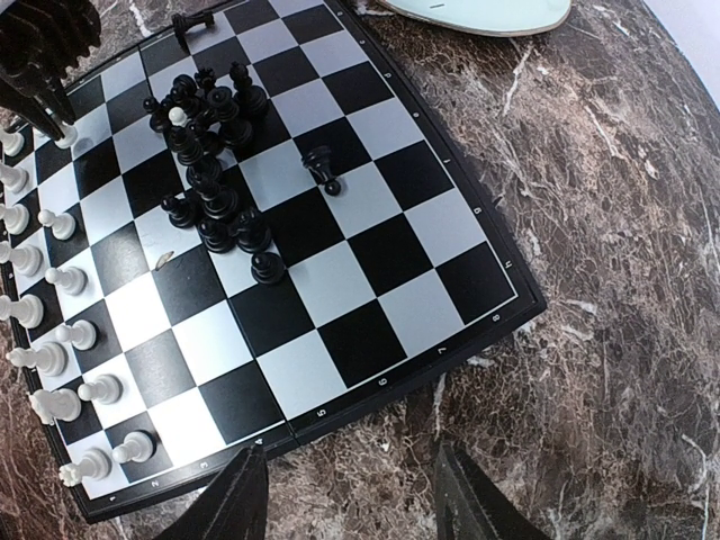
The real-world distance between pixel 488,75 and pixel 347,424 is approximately 9.1in.
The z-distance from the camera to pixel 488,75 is 8.9in.
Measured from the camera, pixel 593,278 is 7.9in away.
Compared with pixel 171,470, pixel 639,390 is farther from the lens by 1.1in.
